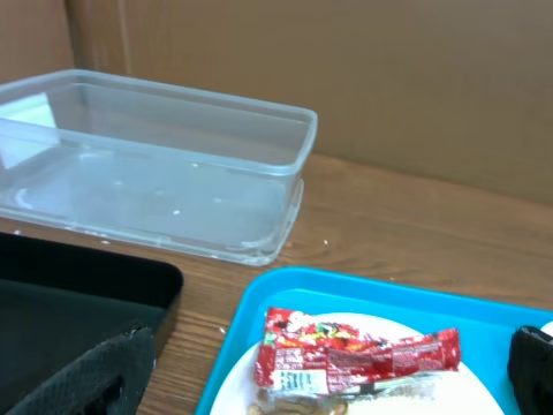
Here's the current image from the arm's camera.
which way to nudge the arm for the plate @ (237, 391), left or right Left.
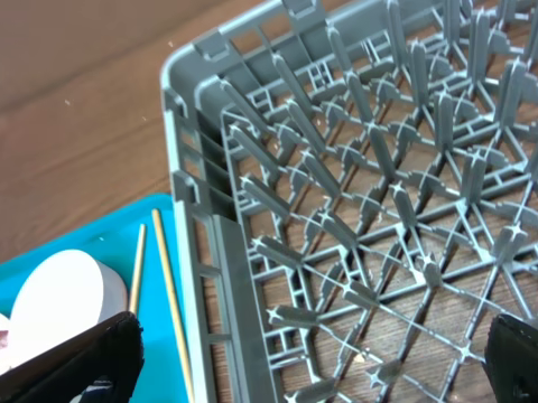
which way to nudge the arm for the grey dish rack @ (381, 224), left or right Right.
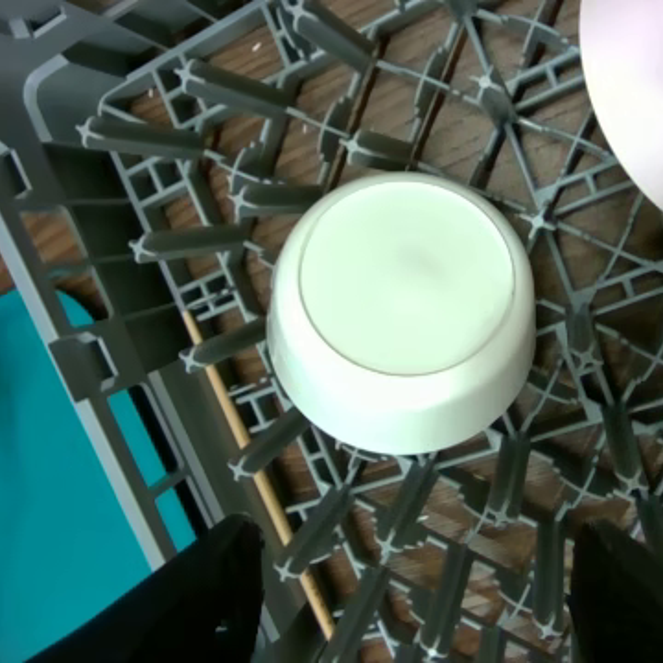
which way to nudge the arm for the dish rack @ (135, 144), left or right Left.
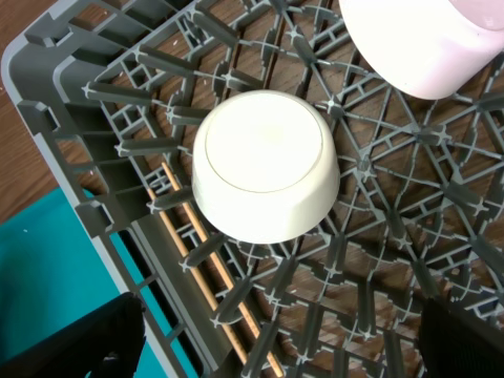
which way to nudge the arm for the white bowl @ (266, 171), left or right Left.
